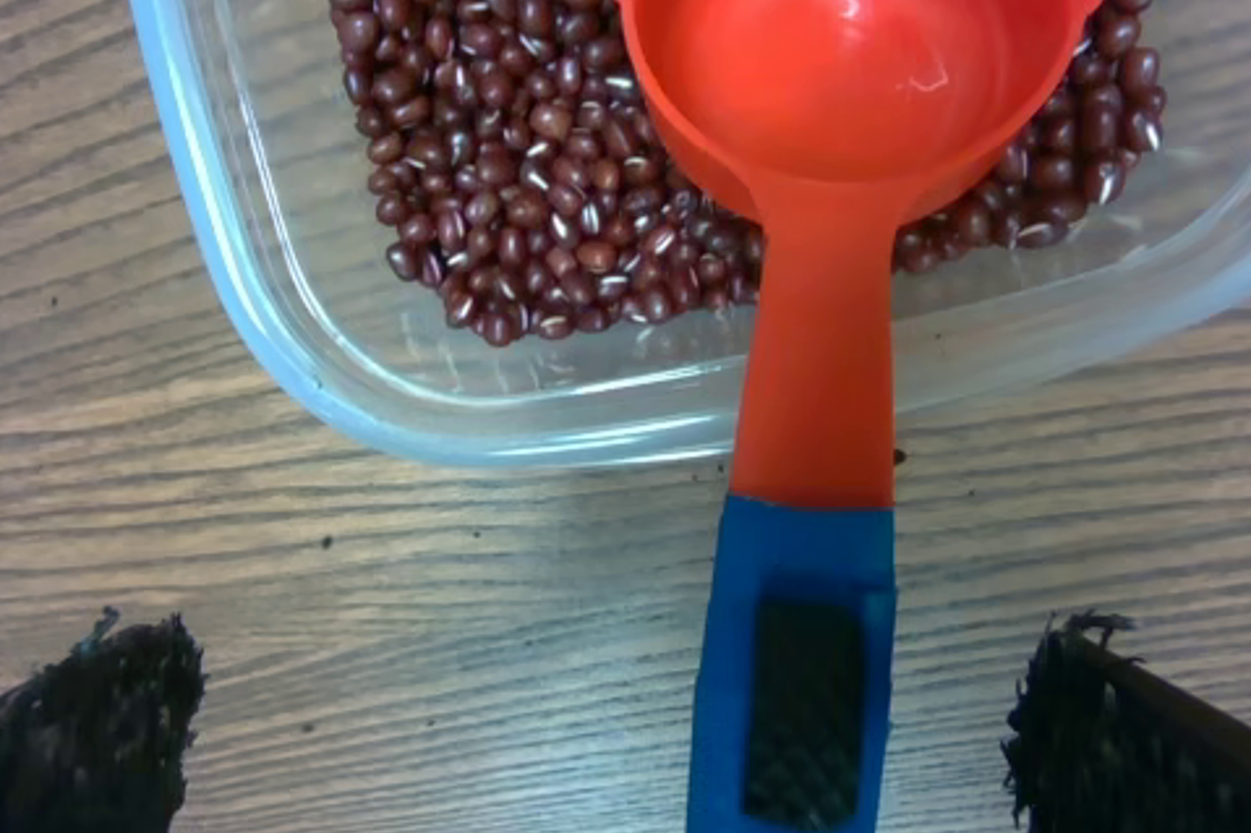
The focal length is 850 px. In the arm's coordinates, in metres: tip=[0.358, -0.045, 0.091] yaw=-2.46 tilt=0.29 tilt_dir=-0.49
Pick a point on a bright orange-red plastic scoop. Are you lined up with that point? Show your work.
Bright orange-red plastic scoop: pixel (852, 24)
Going straight down, the gripper lands at: (668, 459)
Offset right in the picture ≈ 0.031 m
Offset up in the picture ≈ 0.082 m
Picture right, in the arm's axes = (cos(yaw), sin(yaw)) = (cos(-2.46), sin(-2.46)) = (-0.777, -0.630)
Picture up, in the arm's axes = (-sin(yaw), cos(yaw)) = (0.630, -0.777)
Move = offset right × picture right + offset up × picture up = 0.031 × (-0.777, -0.630) + 0.082 × (0.630, -0.777) = (0.028, -0.083) m
Goal = tip + move = (0.358, -0.045) + (0.028, -0.083) = (0.386, -0.128) m
Length of the move = √(0.028² + (-0.083)²) = 0.088 m
Lined up (within 0.02 m)? 0.088 ≥ 0.02, so no
